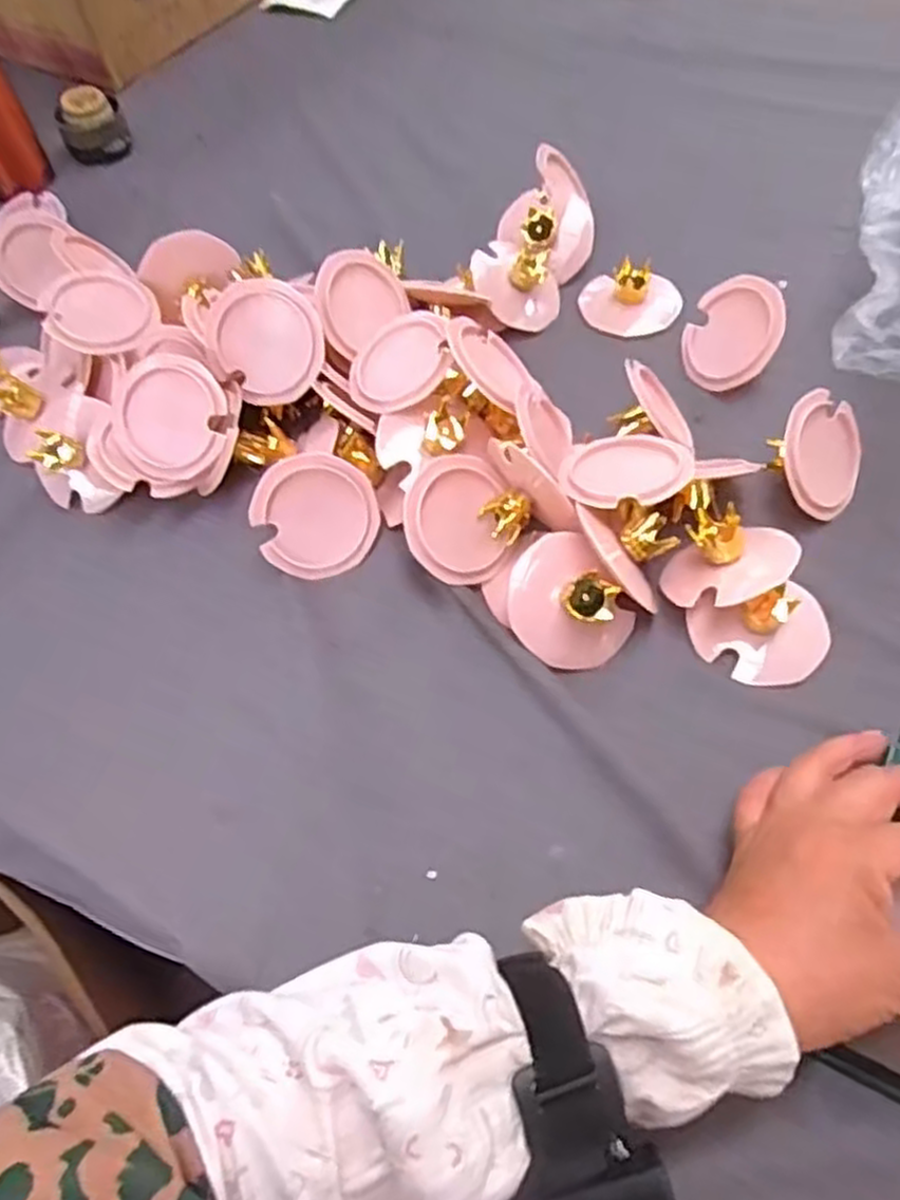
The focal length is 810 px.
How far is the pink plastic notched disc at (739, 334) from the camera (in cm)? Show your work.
Endpoints: (733, 277), (733, 390)
Real size ≈ 7.9 cm
Size in the image = 390 - 277 = 113 px
Depth = focal length * real size / size in the image = 810 * 7.9 / 113 = 56.6 cm
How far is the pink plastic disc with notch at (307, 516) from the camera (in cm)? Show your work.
Endpoints: (248, 516), (381, 516)
Real size ≈ 8.1 cm
Size in the image = 381 - 248 = 133 px
Depth = focal length * real size / size in the image = 810 * 8.1 / 133 = 49.3 cm
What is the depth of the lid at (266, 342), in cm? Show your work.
Endpoints: (266, 278), (266, 407)
Real size ≈ 8.4 cm
Size in the image = 407 - 278 = 129 px
Depth = focal length * real size / size in the image = 810 * 8.4 / 129 = 52.7 cm
